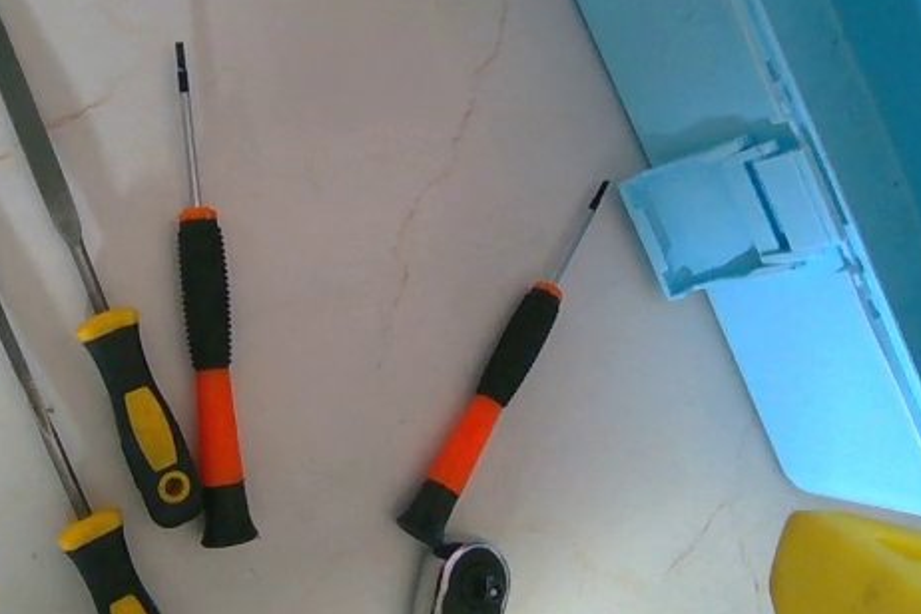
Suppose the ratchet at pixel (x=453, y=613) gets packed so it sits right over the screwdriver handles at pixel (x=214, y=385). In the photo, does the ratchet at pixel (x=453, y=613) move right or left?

left

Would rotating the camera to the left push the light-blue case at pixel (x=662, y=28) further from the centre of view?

yes

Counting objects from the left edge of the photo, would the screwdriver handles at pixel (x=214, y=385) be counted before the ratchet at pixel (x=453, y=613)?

yes

